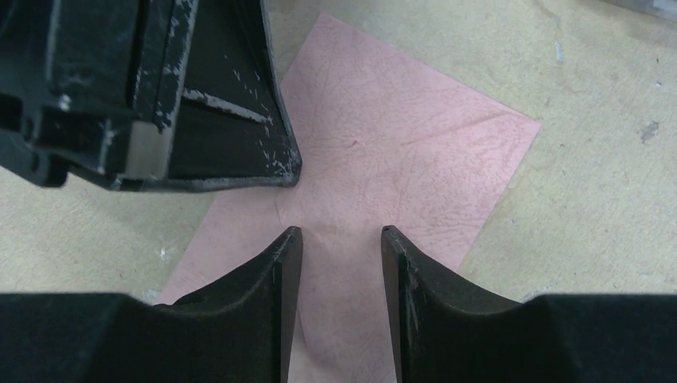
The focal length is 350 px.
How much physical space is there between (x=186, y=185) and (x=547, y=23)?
0.166 m

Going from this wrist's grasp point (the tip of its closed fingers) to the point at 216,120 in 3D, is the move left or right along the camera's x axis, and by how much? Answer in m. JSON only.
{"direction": "left", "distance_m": 0.035}

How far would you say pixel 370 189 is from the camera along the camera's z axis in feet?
0.506

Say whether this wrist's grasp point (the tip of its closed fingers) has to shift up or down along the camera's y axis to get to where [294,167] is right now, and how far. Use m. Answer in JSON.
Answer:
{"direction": "up", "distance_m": 0.038}

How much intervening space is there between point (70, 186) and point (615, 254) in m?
0.250

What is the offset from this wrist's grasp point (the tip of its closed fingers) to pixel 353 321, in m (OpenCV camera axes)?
(0.006, 0.029, 0.004)

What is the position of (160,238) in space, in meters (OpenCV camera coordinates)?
(-0.085, 0.020, 0.158)

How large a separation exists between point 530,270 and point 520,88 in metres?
0.081

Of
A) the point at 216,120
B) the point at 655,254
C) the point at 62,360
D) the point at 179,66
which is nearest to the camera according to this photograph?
the point at 62,360

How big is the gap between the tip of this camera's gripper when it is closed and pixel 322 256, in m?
0.010

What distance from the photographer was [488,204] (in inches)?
6.02

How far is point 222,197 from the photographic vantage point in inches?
6.18

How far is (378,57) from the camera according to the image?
15.6 cm

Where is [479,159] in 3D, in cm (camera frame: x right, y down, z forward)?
(6.0, -1.6, 15.3)

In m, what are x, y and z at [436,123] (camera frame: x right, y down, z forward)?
(0.041, -0.033, 0.154)

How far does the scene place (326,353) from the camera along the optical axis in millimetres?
153

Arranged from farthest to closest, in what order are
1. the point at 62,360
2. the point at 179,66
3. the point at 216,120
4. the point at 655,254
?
the point at 655,254, the point at 216,120, the point at 179,66, the point at 62,360

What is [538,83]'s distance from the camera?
15.4cm

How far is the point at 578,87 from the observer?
15.4cm

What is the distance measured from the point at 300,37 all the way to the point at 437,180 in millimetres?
90

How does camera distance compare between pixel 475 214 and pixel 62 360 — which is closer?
pixel 62 360

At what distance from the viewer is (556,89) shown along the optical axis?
6.06 inches

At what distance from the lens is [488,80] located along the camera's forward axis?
0.508ft

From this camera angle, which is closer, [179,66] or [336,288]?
[179,66]

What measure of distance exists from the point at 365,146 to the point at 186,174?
3.26 inches

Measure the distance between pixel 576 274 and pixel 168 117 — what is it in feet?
0.552

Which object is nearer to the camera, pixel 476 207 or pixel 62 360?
pixel 62 360
